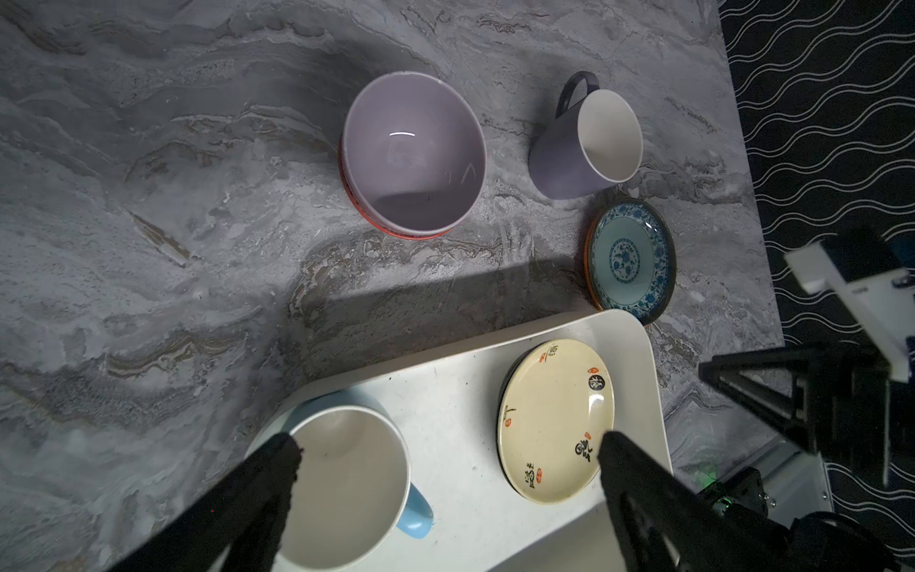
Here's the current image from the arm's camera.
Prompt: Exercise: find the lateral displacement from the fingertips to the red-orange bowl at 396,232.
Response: left by 3.8 cm

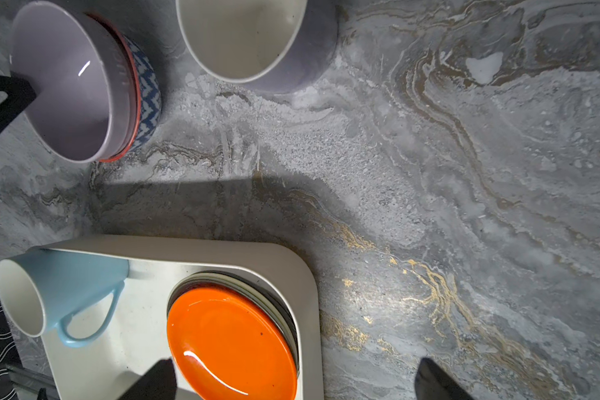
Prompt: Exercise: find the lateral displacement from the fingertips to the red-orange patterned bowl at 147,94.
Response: left by 13.3 cm

